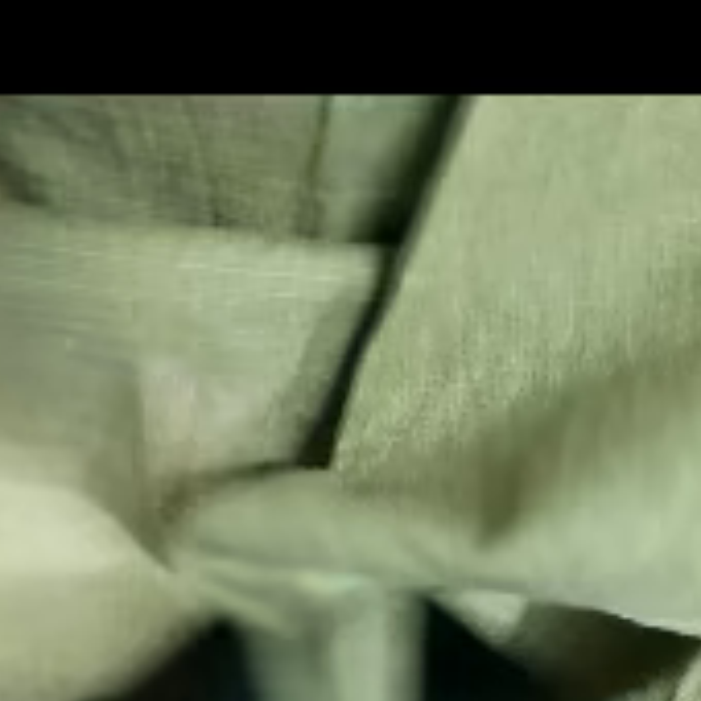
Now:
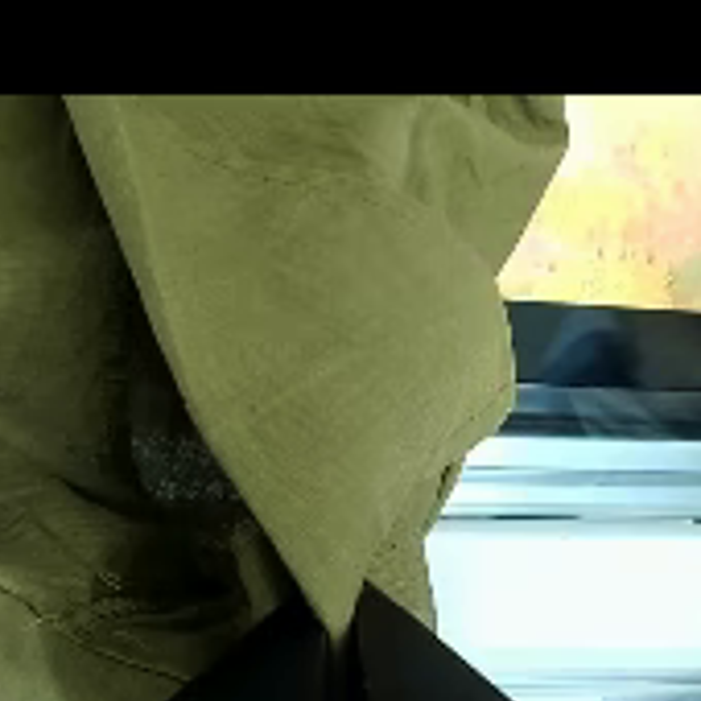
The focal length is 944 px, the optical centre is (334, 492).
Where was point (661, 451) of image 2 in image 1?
out of view
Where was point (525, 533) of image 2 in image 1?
out of view
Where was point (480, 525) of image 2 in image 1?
out of view
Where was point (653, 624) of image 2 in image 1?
out of view
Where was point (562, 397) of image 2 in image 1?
out of view
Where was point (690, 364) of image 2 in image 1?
out of view
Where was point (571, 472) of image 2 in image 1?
out of view
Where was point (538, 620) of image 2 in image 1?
out of view
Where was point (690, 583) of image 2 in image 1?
out of view
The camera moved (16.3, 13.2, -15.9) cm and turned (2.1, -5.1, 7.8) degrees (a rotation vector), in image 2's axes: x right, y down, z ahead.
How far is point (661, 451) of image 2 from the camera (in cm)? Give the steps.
Match in image 1: out of view, so can't triangulate
Depth ≈ 49.3 cm
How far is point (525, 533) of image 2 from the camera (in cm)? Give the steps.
Match in image 1: out of view, so can't triangulate
Depth ≈ 50.0 cm
